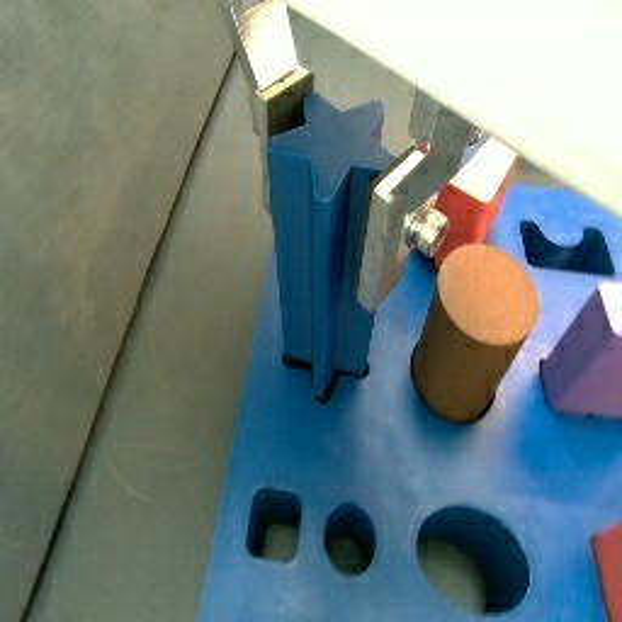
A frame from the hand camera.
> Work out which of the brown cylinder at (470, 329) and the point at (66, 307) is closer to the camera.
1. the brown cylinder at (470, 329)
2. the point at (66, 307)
1
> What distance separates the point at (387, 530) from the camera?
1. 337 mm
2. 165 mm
2
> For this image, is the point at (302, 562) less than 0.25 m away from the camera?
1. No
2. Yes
2
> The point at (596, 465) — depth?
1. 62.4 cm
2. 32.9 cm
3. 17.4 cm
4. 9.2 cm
3
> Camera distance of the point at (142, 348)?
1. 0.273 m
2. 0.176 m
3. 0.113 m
1
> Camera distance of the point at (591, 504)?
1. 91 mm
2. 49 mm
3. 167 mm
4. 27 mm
3
